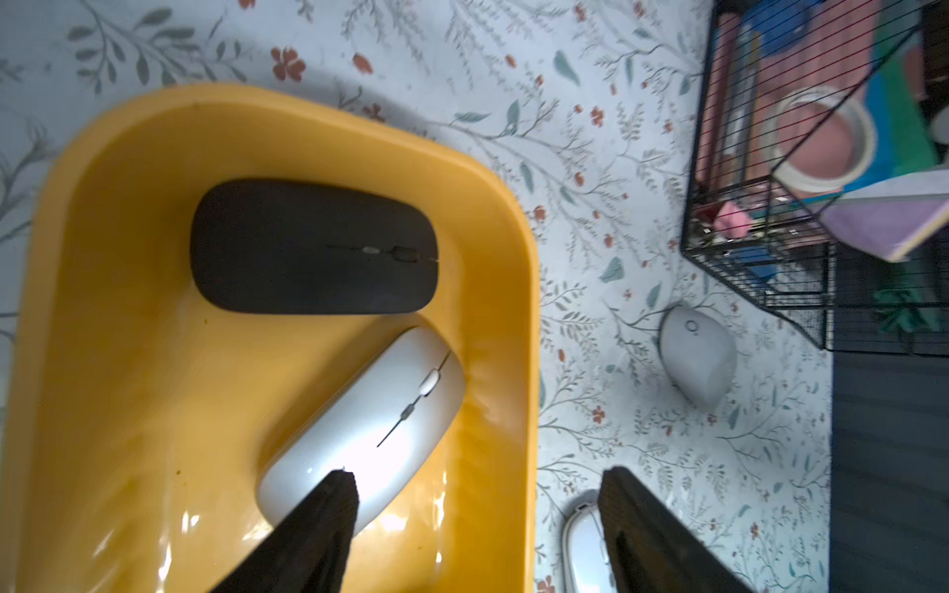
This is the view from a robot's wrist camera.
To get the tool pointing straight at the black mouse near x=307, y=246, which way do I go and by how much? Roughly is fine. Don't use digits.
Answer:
left seven centimetres and up four centimetres
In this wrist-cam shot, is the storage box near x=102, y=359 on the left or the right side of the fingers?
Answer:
left
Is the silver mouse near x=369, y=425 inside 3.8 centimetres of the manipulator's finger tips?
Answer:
no
